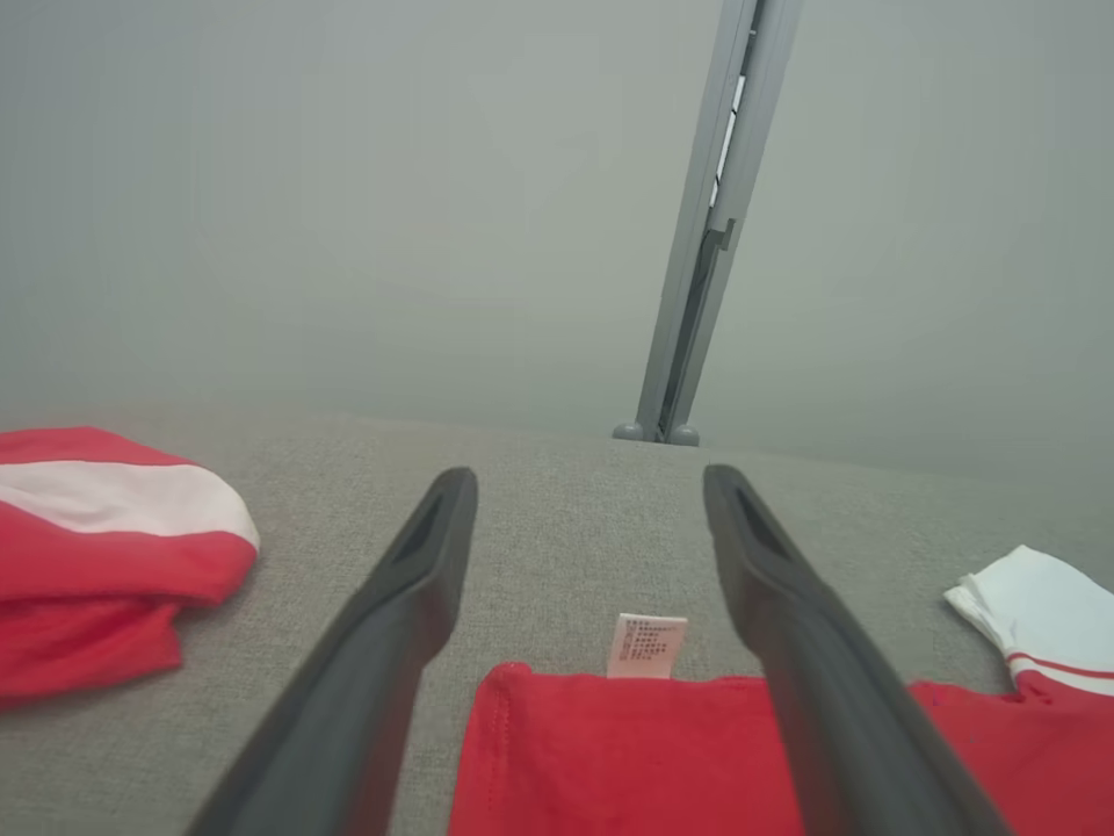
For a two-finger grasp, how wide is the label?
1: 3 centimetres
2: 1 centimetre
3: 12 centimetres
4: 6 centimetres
1
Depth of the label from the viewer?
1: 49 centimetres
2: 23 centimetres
2
